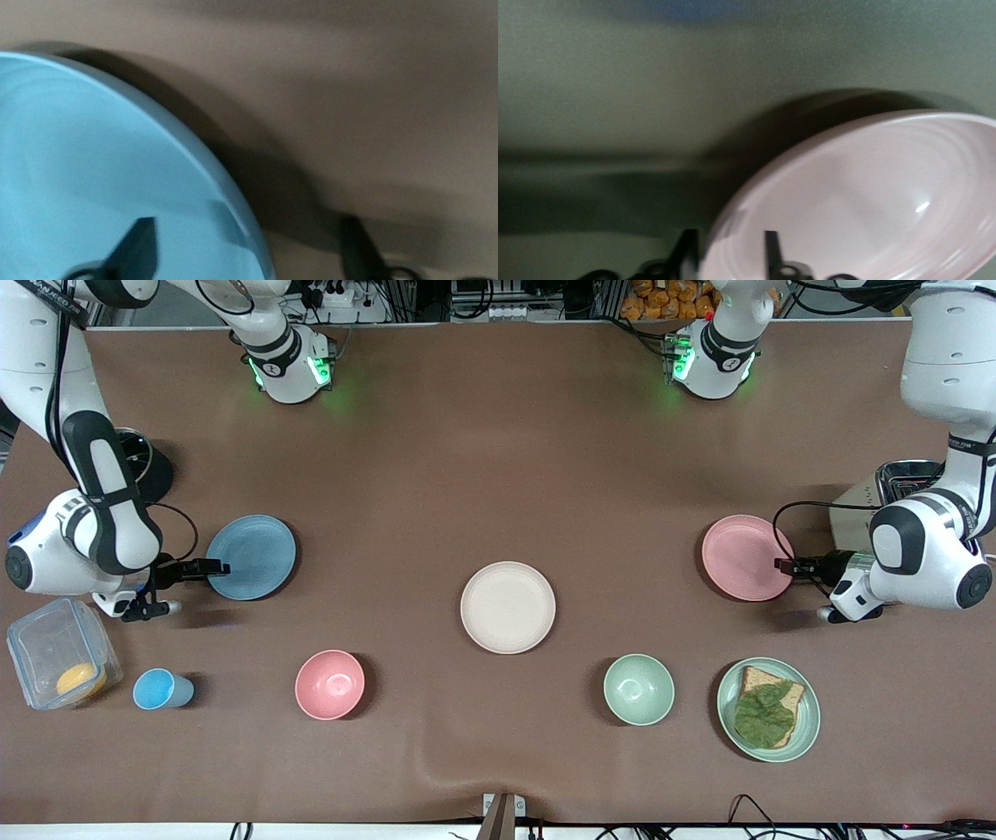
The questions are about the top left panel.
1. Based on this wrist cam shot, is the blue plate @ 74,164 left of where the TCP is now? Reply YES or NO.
YES
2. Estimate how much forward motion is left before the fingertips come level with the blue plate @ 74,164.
2.1 centimetres
